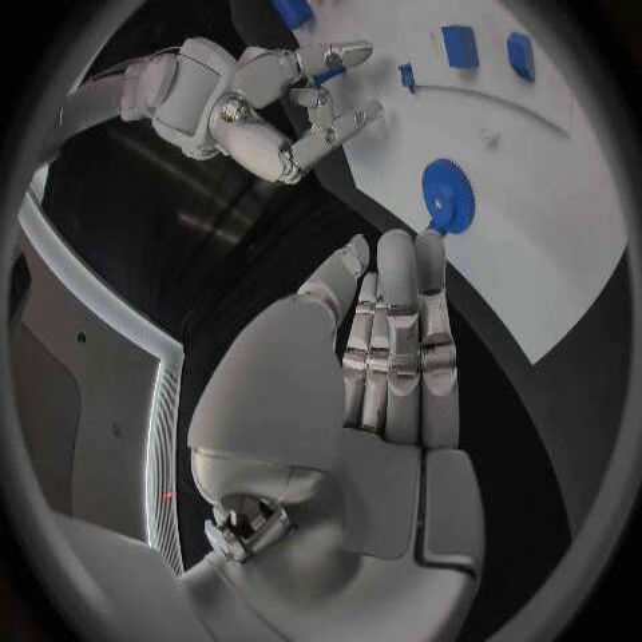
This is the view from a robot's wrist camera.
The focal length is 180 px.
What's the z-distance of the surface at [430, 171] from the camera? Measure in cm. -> 13 centimetres
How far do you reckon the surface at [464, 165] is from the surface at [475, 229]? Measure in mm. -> 52 millimetres
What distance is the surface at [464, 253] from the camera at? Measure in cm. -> 16 centimetres
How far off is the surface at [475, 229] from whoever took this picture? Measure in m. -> 0.13 metres
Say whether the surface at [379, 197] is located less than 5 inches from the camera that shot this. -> no
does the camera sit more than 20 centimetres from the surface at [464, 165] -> no
